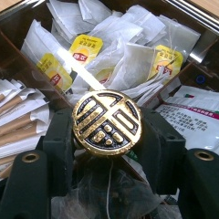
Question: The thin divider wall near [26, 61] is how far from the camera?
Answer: 14.2 cm

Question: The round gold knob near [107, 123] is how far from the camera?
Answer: 9.1 cm

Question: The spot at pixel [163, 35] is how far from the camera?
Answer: 17.1 cm

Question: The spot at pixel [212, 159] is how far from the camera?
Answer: 7.0 cm

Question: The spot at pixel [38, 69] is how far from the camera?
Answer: 13.9 cm

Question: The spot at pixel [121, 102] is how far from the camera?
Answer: 9.5 cm

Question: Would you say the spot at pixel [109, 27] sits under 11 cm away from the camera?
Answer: nope

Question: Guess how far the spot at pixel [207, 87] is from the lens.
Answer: 18.8 cm

